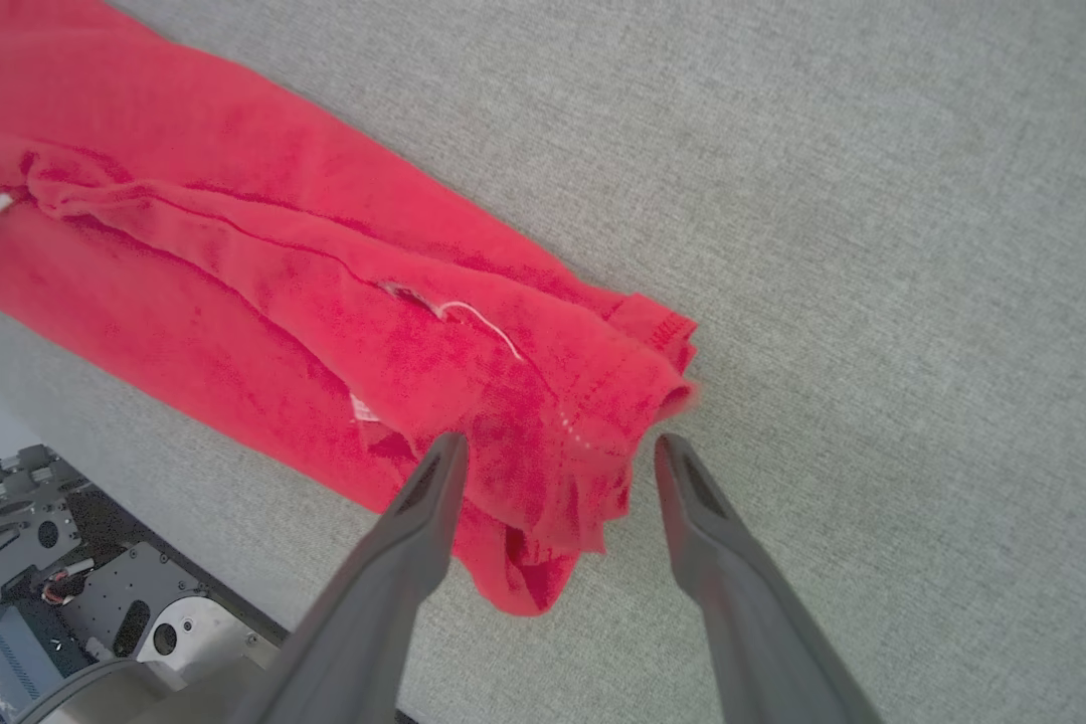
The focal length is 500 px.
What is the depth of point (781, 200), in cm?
15.6
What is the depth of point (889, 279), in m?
0.151
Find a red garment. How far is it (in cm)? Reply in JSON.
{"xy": [221, 247], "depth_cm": 15.7}
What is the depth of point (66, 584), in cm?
41.1
